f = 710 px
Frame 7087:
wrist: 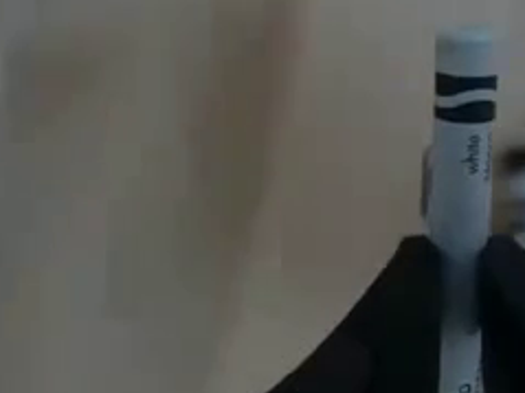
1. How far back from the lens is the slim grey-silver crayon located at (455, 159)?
Its depth is about 9.4 cm.
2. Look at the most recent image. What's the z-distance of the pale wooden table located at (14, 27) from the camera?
That's 13.9 cm.
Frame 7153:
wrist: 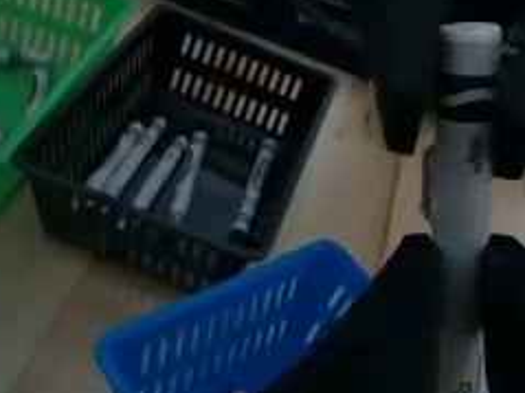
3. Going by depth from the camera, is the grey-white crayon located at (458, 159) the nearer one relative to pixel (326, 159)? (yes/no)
yes
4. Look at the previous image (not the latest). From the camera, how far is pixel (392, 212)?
Around 14.0 cm.
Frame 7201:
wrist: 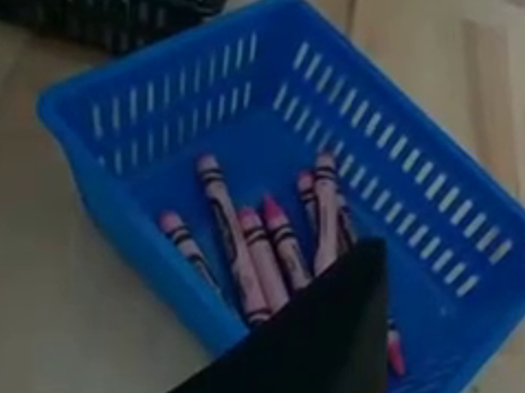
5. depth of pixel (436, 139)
It's 26.0 cm away.
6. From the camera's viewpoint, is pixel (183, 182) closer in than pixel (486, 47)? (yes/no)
yes
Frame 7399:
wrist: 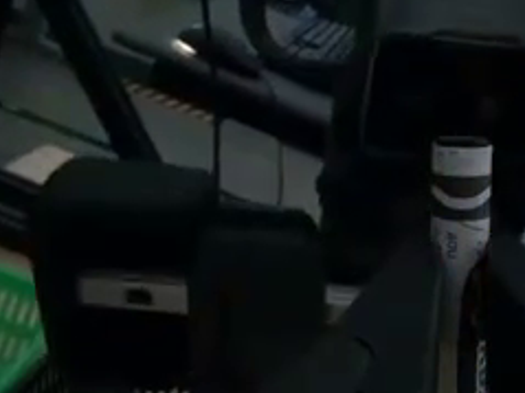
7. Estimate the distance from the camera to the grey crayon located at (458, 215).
The camera is 9.7 cm from the grey crayon located at (458, 215).
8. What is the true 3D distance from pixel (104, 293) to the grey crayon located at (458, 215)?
Roughly 10.6 cm in a straight line.
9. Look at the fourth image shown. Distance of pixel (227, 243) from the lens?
Estimated at 16.8 cm.
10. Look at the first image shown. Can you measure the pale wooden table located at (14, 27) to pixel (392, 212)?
I'd say 7.9 cm.
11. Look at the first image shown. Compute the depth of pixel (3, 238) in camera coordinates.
The camera is 14.6 cm from pixel (3, 238).
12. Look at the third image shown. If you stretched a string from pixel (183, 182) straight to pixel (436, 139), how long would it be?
Close to 10.0 cm.
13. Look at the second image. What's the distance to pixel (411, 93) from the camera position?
8.6 cm or so.
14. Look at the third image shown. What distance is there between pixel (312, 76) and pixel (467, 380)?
About 13.9 cm.
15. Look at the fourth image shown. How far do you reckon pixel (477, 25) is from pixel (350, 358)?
10.3 cm
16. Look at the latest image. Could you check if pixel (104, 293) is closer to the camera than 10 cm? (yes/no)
no
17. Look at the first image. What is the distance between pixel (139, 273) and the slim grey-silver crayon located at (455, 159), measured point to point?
Best guess: 7.3 cm.
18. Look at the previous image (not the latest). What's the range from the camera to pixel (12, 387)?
Roughly 24.2 cm.
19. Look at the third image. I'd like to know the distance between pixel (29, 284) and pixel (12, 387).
About 3.5 cm.
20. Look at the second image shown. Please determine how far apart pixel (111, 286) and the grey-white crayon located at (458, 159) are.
Straight line: 27.3 cm.
